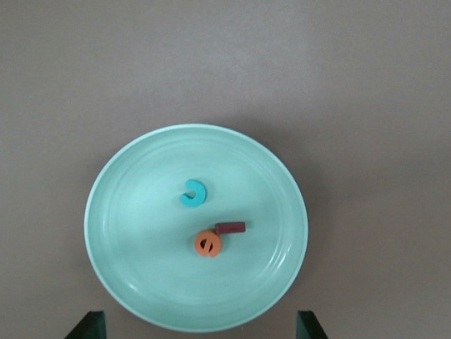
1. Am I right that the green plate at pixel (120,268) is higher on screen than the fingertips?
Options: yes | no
yes
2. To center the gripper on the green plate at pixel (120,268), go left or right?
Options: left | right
left
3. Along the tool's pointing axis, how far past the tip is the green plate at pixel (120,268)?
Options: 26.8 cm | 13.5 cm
13.5 cm
